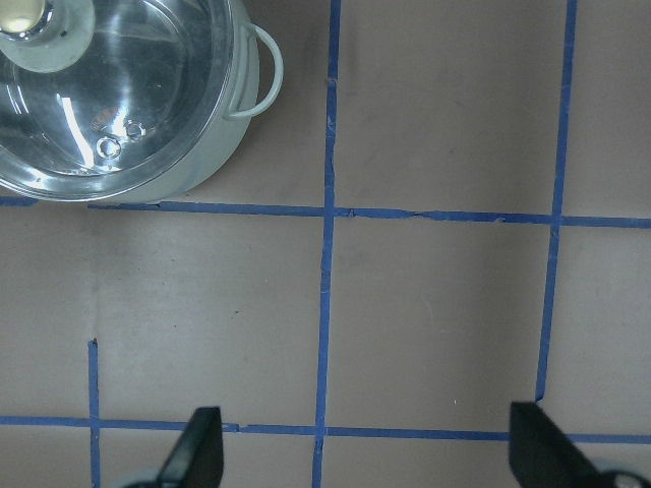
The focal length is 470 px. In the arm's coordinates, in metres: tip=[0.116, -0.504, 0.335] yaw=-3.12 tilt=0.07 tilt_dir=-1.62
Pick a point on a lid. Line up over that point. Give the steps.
Lid: at (112, 92)
Spot straight below the gripper: (338, 285)
Gap right in the picture: about -0.206 m
Gap up in the picture: about 0.193 m
Picture right, in the arm's axes = (cos(yaw), sin(yaw)) = (cos(-3.12), sin(-3.12)) = (-1.000, -0.022)
Picture up, in the arm's axes = (-sin(yaw), cos(yaw)) = (0.022, -1.000)
Move = gap right * picture right + gap up * picture up = -0.206 * (-1.000, -0.022) + 0.193 * (0.022, -1.000) = (0.210, -0.188) m
Target = tip + move = (0.116, -0.504) + (0.210, -0.188) = (0.326, -0.692) m
Distance to move = sqrt(0.210^2 + (-0.188)^2) = 0.282 m
Lined up before moving (within 0.02 m)? 0.282 >= 0.02, so no
